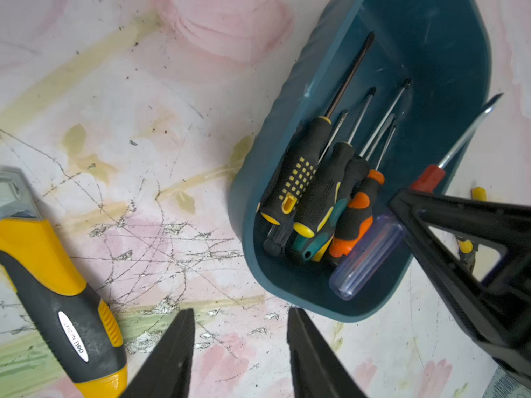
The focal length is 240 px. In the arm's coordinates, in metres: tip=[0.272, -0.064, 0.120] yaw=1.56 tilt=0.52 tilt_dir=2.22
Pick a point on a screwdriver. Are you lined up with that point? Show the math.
Screwdriver: at (321, 196)
Where the gripper would land: (187, 236)
Gap right in the image: about 0.096 m
Gap up in the image: about 0.031 m
Image right, in the arm's axes = (cos(yaw), sin(yaw)) = (cos(1.56), sin(1.56)) = (0.011, 1.000)
Image up, in the arm's axes = (-sin(yaw), cos(yaw)) = (-1.000, 0.011)
Move = gap right * image right + gap up * image up = 0.096 * (0.011, 1.000) + 0.031 * (-1.000, 0.011) = (-0.030, 0.096) m
Target = tip + move = (0.272, -0.064) + (-0.030, 0.096) = (0.242, 0.032) m
Length of the move = sqrt((-0.030)^2 + 0.096^2) = 0.101 m
Lined up (within 0.02 m)? 0.101 >= 0.02, so no
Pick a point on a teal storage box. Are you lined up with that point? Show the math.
Teal storage box: at (431, 46)
Where the gripper would land: (187, 236)
Gap right in the image: about 0.215 m
Gap up in the image: about 0.150 m
Image right, in the arm's axes = (cos(yaw), sin(yaw)) = (cos(1.56), sin(1.56)) = (0.011, 1.000)
Image up, in the arm's axes = (-sin(yaw), cos(yaw)) = (-1.000, 0.011)
Move = gap right * image right + gap up * image up = 0.215 * (0.011, 1.000) + 0.150 * (-1.000, 0.011) = (-0.148, 0.217) m
Target = tip + move = (0.272, -0.064) + (-0.148, 0.217) = (0.124, 0.153) m
Length of the move = sqrt((-0.148)^2 + 0.217^2) = 0.263 m
Lined up (within 0.02 m)? 0.263 >= 0.02, so no
